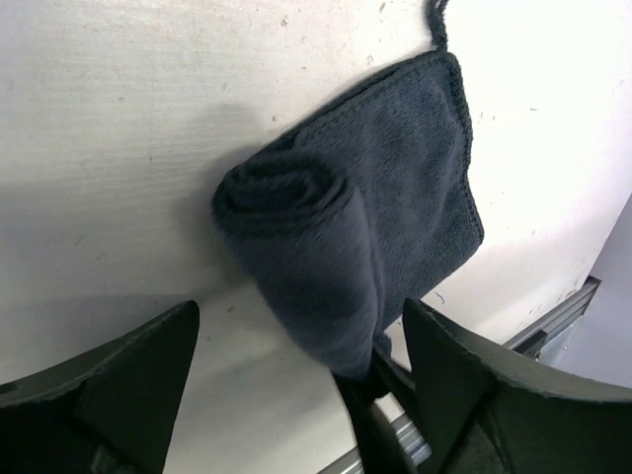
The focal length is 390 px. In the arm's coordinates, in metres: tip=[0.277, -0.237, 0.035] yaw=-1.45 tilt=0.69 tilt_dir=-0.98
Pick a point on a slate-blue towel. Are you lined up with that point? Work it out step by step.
Slate-blue towel: pixel (415, 168)
Spot straight below the gripper: (301, 303)
Gap right in the image ≈ 0.078 m
Gap up in the image ≈ 0.033 m
Image right, in the arm's axes = (cos(yaw), sin(yaw)) = (cos(-1.45), sin(-1.45)) = (0.121, -0.993)
Image up, in the arm's axes = (-sin(yaw), cos(yaw)) = (0.993, 0.121)
Move = gap right · image right + gap up · image up = 0.078 · (0.121, -0.993) + 0.033 · (0.993, 0.121) = (0.042, -0.073) m
Goal = tip + move = (0.277, -0.237) + (0.042, -0.073) = (0.319, -0.310) m
Length of the move = √(0.042² + (-0.073)²) = 0.084 m
Lined up (within 0.02 m)? 0.084 ≥ 0.02, so no
